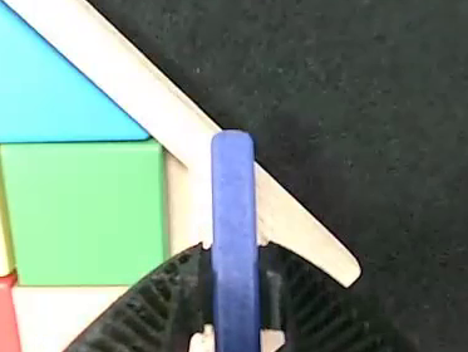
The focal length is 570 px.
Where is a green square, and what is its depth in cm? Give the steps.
Location: (87, 218)
Edges: (9, 215), (165, 211)
Size in the image = √((165 - 9)² + (215 - 211)²) = 156 px
True size ≈ 3.7 cm
Distance = focal length × true size / size in the image = 570 × 3.7 / 156 = 13.5 cm
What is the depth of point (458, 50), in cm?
13.8
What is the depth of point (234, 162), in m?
0.120
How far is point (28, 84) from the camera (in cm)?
13.1
